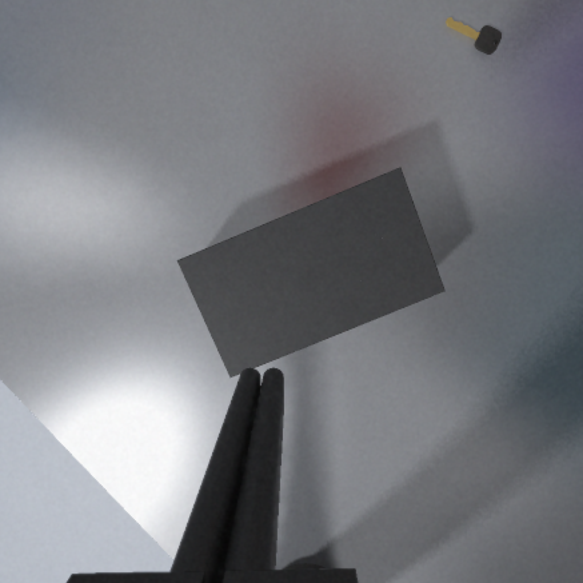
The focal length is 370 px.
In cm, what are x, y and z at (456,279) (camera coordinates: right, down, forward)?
(15.6, -1.1, 34.2)

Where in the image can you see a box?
(314, 272)

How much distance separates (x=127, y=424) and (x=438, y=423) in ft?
1.003

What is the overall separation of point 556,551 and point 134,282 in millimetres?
509

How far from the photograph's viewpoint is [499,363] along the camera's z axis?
0.351 meters

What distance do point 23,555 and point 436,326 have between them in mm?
1856

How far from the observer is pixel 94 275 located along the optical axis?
34.7cm

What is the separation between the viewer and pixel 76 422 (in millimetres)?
363

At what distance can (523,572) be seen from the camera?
376mm

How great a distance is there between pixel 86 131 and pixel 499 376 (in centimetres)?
44.5

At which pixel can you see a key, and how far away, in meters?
(479, 38), 0.315 meters

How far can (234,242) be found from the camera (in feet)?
0.916

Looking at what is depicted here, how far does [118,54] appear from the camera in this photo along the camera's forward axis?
32.4 centimetres

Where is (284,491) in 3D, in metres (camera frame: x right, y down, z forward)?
(-0.007, 0.203, 0.369)

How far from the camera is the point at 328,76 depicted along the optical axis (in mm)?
323

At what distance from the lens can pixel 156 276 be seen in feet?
1.135
